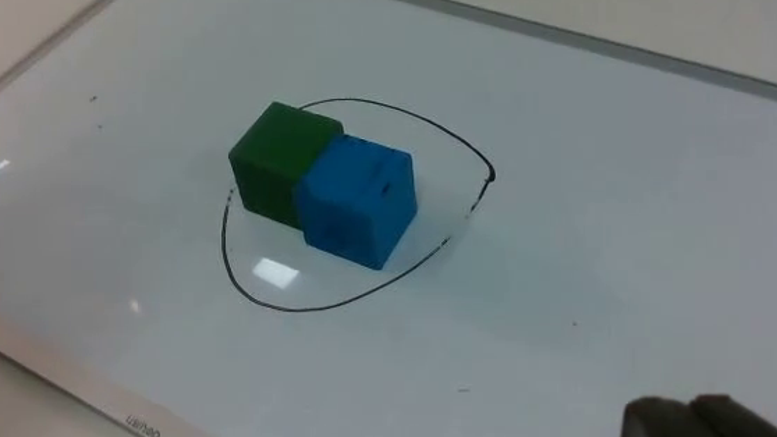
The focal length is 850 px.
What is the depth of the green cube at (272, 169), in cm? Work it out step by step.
True size ~ 6.9 cm
Edges: (253, 212), (300, 110)
Size in pixels = sqrt((300 - 253)**2 + (212 - 110)**2) = 112 px
Distance = focal length * true size / size in pixels = 850 * 6.9 / 112 = 52.4 cm
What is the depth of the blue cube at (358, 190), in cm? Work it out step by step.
True size ~ 6.7 cm
Edges: (335, 253), (376, 144)
Size in pixels = sqrt((376 - 335)**2 + (253 - 144)**2) = 116 px
Distance = focal length * true size / size in pixels = 850 * 6.7 / 116 = 49.1 cm
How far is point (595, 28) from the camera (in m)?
0.613
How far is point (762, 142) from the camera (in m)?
0.522
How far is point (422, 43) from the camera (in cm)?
61.8
